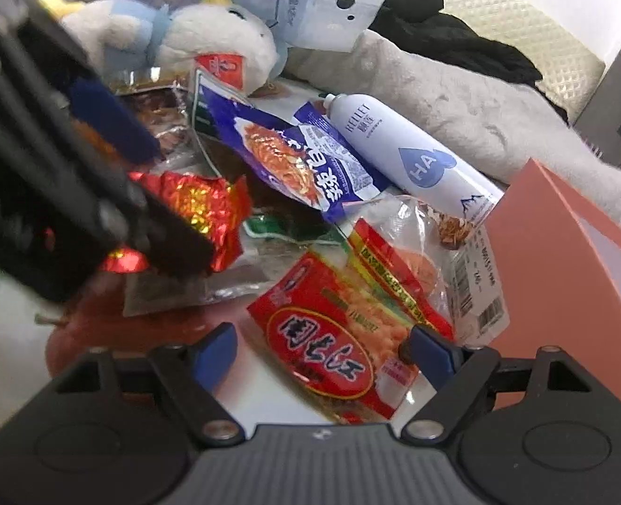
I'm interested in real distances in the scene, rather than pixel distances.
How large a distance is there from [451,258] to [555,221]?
0.088m

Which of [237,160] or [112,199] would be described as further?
[237,160]

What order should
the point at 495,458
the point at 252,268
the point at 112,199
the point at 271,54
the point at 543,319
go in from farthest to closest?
the point at 271,54
the point at 252,268
the point at 543,319
the point at 112,199
the point at 495,458

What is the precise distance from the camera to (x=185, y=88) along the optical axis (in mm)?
217

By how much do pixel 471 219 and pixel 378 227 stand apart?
5.20 inches

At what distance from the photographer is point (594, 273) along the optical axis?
105 mm

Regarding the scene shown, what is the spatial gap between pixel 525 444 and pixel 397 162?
0.290 m

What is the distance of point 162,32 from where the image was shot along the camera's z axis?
9.20 inches

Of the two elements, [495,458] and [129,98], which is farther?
[129,98]

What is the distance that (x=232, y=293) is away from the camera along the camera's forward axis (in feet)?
0.575

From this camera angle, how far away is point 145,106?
0.686 feet

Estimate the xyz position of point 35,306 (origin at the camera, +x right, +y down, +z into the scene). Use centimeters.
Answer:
(-14.0, 2.8, 13.5)

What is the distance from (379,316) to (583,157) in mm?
580

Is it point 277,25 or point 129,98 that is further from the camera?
point 277,25

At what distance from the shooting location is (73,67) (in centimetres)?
10.1

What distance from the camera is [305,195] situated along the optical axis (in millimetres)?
226

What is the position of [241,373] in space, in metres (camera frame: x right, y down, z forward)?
(-0.034, 0.058, 0.160)

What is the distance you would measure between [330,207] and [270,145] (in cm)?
6.0

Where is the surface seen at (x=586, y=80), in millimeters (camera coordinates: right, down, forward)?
(1495, -933, 1266)

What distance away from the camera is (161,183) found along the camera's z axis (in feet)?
0.518

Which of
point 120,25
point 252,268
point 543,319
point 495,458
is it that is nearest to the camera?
point 495,458

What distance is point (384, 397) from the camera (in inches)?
6.08

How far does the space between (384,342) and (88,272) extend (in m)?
0.135
